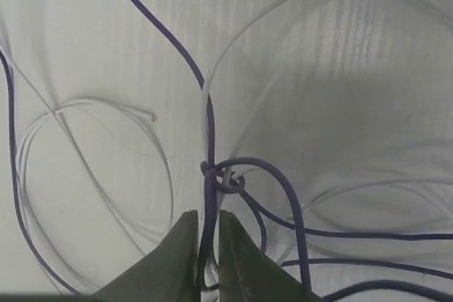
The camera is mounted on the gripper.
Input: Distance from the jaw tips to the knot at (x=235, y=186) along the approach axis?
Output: 25 mm forward.
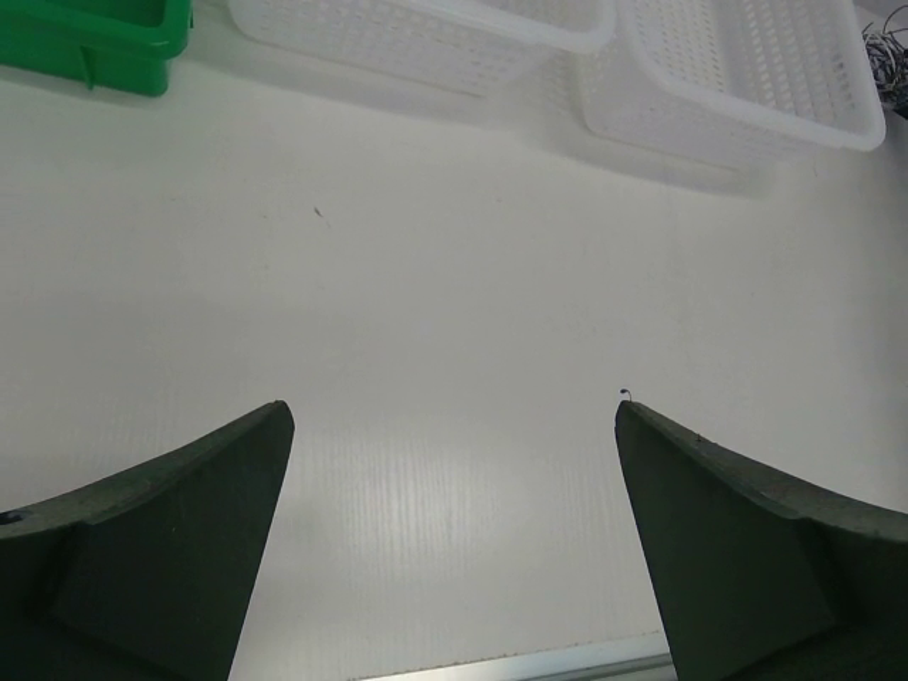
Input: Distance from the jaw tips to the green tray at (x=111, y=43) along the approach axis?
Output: 211 mm forward.
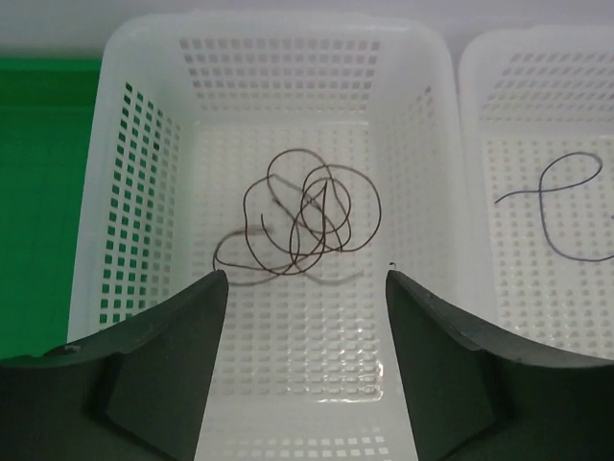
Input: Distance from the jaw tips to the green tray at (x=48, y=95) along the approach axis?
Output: 277 mm forward.
